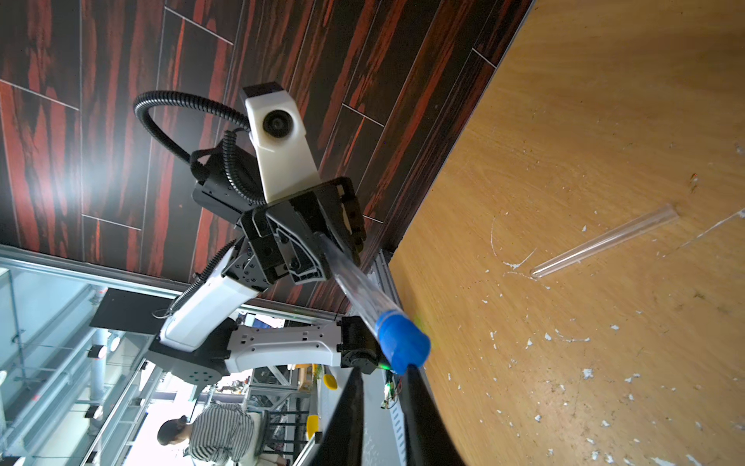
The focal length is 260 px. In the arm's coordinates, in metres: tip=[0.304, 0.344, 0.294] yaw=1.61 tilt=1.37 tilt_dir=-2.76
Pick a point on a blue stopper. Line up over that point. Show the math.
Blue stopper: at (404, 343)
Going straight down, the gripper lands at: (694, 431)
Gap right in the picture ≈ 0.001 m
Gap up in the picture ≈ 0.014 m
Picture right, in the arm's axes = (cos(yaw), sin(yaw)) = (cos(1.61), sin(1.61)) = (-0.039, 0.999)
Picture up, in the arm's axes = (-sin(yaw), cos(yaw)) = (-0.999, -0.039)
Move = gap right × picture right + gap up × picture up = 0.001 × (-0.039, 0.999) + 0.014 × (-0.999, -0.039) = (-0.014, 0.000) m
Target = tip + move = (0.304, 0.344) + (-0.014, 0.000) = (0.290, 0.344) m
Distance to move = √((-0.014)² + 0.000²) = 0.014 m
Already lined up (within 0.02 m)? 0.014 < 0.02, so yes
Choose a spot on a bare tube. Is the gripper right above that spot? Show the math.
Bare tube: at (648, 222)
Going straight down, the gripper lands at: (694, 431)
Gap right in the picture ≈ 0.061 m (measured in the arm's xy plane; from this camera angle, the point appears left of the landing spot)
Gap up in the picture ≈ 0.157 m
Picture right, in the arm's axes = (cos(yaw), sin(yaw)) = (cos(1.61), sin(1.61)) = (-0.039, 0.999)
Picture up, in the arm's axes = (-sin(yaw), cos(yaw)) = (-0.999, -0.039)
Move = gap right × picture right + gap up × picture up = 0.061 × (-0.039, 0.999) + 0.157 × (-0.999, -0.039) = (-0.159, 0.055) m
Target = tip + move = (0.304, 0.344) + (-0.159, 0.055) = (0.145, 0.399) m
Distance to move = √((-0.159)² + 0.055²) = 0.168 m
Lined up (within 0.02 m)? 0.168 ≥ 0.02, so no
